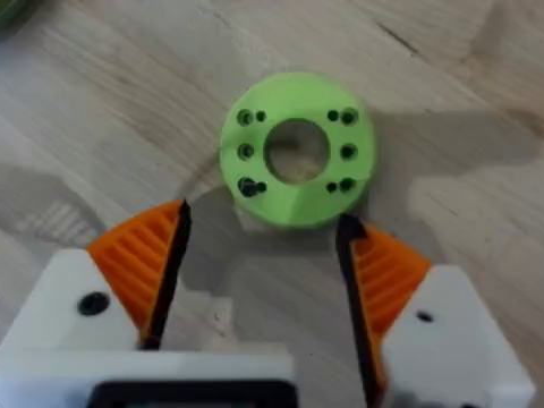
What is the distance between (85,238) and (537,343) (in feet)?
0.947

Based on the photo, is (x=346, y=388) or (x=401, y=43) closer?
(x=401, y=43)

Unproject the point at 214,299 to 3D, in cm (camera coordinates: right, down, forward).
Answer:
(-3.7, 6.2, 26.8)

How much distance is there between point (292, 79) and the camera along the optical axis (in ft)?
0.749

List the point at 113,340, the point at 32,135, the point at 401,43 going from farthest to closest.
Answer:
the point at 32,135
the point at 401,43
the point at 113,340

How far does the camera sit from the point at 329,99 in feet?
0.746

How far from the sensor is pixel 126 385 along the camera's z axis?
0.111 metres

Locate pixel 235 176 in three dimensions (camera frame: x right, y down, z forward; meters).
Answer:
(-0.021, -0.016, 0.237)

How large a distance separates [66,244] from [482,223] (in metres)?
0.262

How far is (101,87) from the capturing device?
25.5 centimetres

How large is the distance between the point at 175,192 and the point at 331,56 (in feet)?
0.412

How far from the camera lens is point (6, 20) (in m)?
0.243

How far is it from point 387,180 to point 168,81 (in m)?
0.146

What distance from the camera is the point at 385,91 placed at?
0.244 m

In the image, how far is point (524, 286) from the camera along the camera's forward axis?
9.94 inches

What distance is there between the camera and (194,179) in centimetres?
25.8

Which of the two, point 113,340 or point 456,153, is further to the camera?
point 456,153

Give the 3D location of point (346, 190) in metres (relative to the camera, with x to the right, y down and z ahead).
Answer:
(0.042, -0.007, 0.236)

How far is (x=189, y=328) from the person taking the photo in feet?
0.893

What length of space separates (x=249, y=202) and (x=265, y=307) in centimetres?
7.3

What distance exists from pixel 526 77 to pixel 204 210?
20.1 centimetres

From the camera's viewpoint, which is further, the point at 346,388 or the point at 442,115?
the point at 346,388

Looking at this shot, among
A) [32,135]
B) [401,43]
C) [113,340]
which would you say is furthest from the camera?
[32,135]
